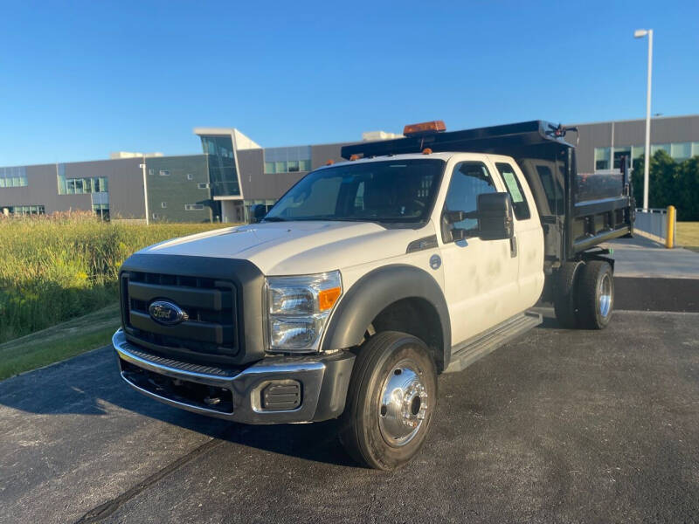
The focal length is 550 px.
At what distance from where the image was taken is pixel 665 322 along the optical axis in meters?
7.26

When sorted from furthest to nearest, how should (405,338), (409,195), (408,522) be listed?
(409,195)
(405,338)
(408,522)

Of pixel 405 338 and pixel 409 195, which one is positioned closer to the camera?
pixel 405 338

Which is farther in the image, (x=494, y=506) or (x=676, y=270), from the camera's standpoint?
(x=676, y=270)

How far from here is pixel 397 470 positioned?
3.43m

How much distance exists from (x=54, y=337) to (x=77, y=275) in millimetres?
3325

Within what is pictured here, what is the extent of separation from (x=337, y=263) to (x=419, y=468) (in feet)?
4.63

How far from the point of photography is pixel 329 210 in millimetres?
4688

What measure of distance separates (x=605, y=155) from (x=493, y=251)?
141 feet

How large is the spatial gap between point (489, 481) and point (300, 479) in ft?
3.72

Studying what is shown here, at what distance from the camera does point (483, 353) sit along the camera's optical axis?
435 cm

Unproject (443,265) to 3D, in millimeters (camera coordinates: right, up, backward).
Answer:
(681, -29, -3998)

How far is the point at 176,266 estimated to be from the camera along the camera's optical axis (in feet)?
10.7

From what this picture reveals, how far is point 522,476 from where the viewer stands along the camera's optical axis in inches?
130

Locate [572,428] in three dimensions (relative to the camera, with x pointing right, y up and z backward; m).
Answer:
(1.61, -1.20, -3.98)

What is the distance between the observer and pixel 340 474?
11.2ft

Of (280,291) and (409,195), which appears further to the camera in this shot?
(409,195)

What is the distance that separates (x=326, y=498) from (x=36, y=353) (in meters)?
4.90

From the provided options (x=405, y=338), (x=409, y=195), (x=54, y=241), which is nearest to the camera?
(x=405, y=338)

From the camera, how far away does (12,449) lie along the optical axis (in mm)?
3947

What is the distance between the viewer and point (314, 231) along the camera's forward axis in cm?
371

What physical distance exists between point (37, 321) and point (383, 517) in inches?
343

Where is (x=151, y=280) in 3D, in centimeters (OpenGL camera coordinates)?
(-124, -12, -346)
